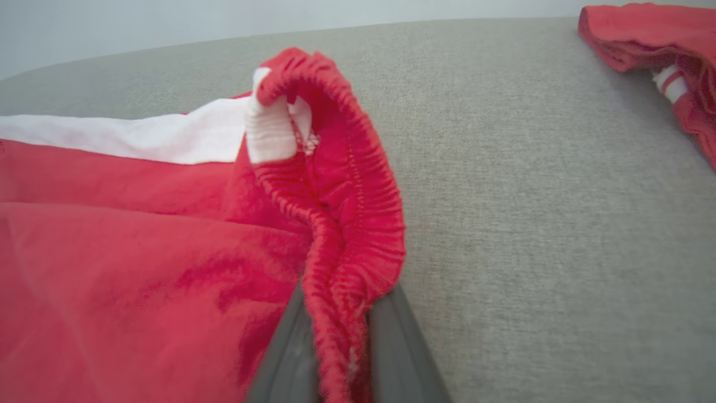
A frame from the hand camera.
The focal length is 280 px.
How far is the spot at 98,81 from me, looking through this camera?
Roughly 0.265 m from the viewpoint.
How far is the spot at 162,109 from me, looking through this camera?
Roughly 0.203 m from the viewpoint.
How far is the spot at 366,30 from me, looking through this camera?
Roughly 0.253 m from the viewpoint.
